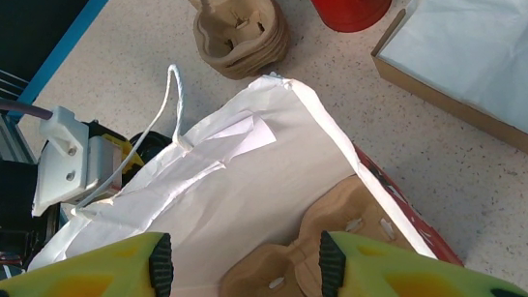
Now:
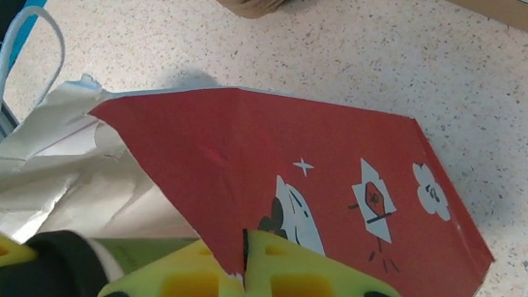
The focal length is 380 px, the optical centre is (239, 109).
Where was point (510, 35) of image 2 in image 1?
[425, 107]
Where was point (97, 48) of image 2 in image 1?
[108, 93]
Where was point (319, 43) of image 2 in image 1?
hidden
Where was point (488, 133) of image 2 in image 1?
[407, 182]
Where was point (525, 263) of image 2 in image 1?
hidden
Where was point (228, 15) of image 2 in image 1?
[219, 76]
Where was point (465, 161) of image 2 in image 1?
hidden
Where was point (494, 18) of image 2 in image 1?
[414, 94]
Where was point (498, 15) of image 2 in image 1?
[415, 92]
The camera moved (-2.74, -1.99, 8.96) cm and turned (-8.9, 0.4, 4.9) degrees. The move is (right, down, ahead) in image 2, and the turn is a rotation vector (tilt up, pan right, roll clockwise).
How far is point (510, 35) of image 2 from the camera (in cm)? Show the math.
Same point in image 1: (425, 107)
Lens distortion: small
Corrected for the turn = (425, 107) rotated by (8.9, -0.4, -4.9) degrees = (421, 32)
Parallax in x = 421 − 510 = -89 px
Pixels from centre = 421 − 239 = 182 px
Depth = (focal length × move right − pixels from centre × move ahead) ÷ parallax = (380 × (-2.74) − 182 × 8.96) ÷ (-89) = (-1041.2 − 1630.72) ÷ (-89) = -2671.92 ÷ (-89) = 30.0 cm
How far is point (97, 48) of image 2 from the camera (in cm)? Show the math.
Same point in image 1: (108, 93)
Lens distortion: small
Corrected for the turn = (108, 93) rotated by (8.9, -0.4, -4.9) degrees = (99, 45)
Parallax in y = 45 − 48 = -3 px, too small to triangulate
Estimated depth ≈ 55.4 cm
